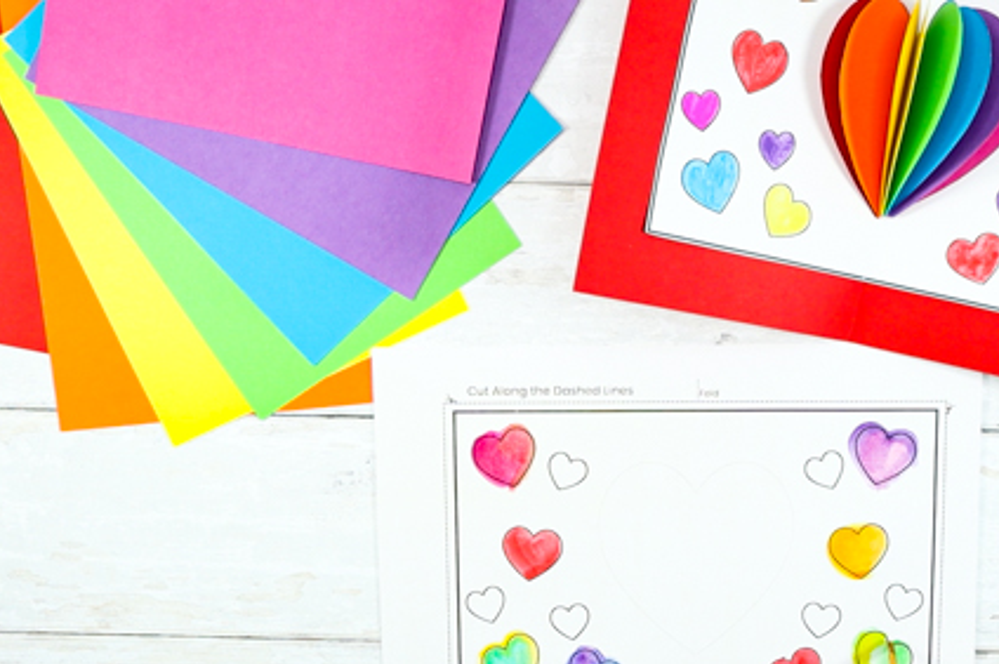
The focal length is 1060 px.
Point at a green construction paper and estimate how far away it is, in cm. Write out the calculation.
Pixel: (229, 304)
Opposite edges: (12, 69), (404, 323)
Apparent span = sqrt((404 - 12)^2 + (323 - 69)^2) = 467 px
Actual span: about 21.0 cm
Distance = focal length * actual span / apparent span = 1060 * 21.0 / 467 = 47.7 cm
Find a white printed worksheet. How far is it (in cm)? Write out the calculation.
Pixel: (672, 549)
Opposite edges: (380, 549), (974, 545)
Apparent span = sqrt((974 - 380)^2 + (549 - 545)^2) = 594 px
Actual span: about 27.5 cm
Distance = focal length * actual span / apparent span = 1060 * 27.5 / 594 = 49.1 cm
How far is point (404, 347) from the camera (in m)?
0.481
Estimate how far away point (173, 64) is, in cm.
46.2
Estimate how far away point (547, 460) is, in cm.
48.7
